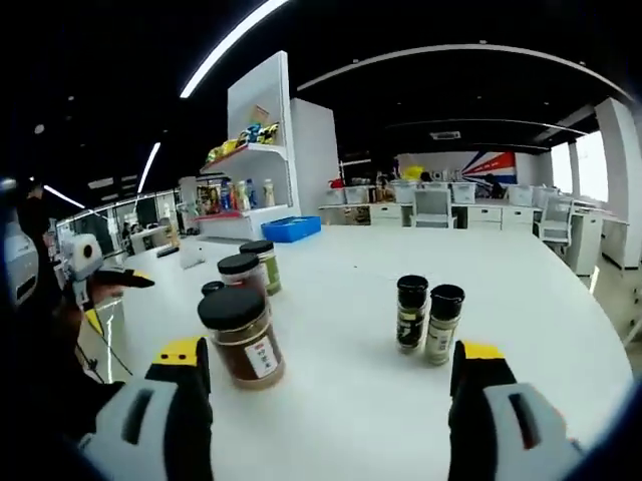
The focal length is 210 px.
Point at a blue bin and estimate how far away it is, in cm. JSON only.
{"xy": [291, 229], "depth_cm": 98.2}
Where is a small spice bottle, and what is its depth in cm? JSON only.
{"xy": [235, 315], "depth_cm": 18.9}
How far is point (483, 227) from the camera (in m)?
1.831
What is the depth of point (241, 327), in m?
0.191
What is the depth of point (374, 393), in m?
0.201
